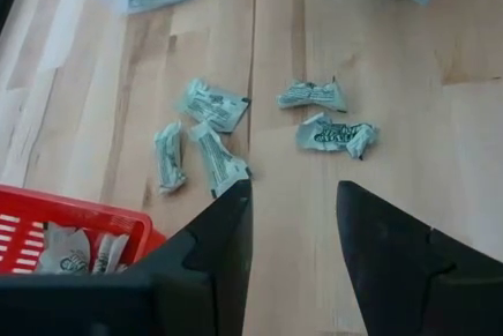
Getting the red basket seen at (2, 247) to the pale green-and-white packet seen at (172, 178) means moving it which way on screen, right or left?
Right.
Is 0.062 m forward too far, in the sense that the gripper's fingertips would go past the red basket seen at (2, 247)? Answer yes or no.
No.
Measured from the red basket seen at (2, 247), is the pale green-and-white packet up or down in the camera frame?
Up.
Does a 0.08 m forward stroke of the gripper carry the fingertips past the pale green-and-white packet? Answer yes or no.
No.
